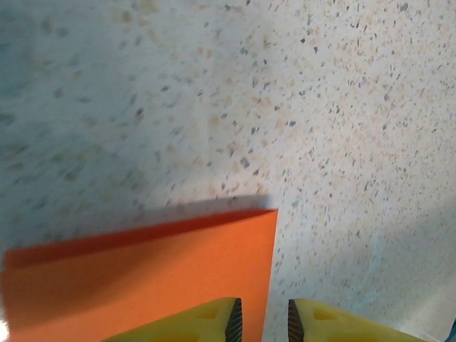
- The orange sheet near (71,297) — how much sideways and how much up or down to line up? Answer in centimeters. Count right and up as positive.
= [-5.6, +0.5]
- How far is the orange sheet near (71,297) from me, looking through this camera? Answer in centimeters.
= 9.1
